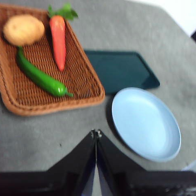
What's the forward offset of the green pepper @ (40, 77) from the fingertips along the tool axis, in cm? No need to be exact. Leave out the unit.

25

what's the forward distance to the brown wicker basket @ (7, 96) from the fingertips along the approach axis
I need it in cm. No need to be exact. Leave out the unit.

15

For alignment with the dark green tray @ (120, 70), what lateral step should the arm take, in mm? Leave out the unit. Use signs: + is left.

-72

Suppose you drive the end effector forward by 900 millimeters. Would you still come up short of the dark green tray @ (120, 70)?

no

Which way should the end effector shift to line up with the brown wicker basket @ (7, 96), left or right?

left

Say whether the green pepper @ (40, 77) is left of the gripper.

yes

